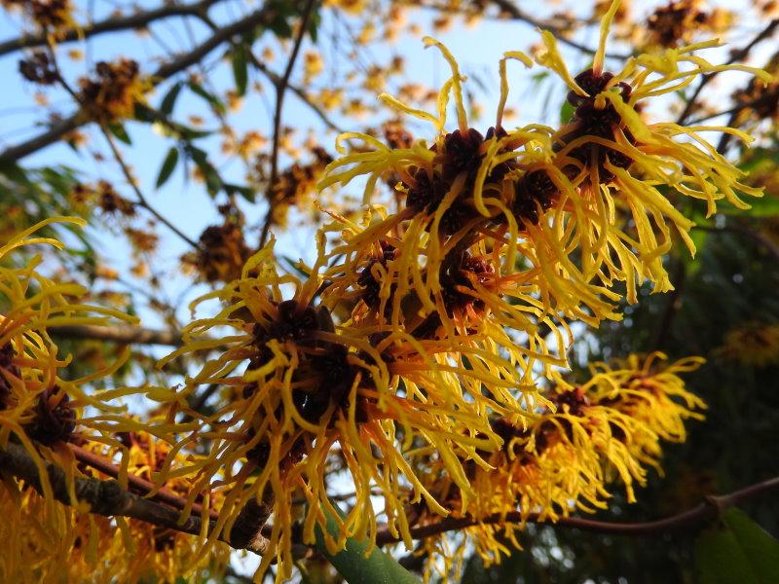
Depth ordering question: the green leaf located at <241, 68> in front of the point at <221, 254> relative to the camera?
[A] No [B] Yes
A
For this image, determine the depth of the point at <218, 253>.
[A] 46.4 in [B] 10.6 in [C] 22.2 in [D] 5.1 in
C
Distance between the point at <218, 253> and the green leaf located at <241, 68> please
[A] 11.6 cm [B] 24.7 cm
B
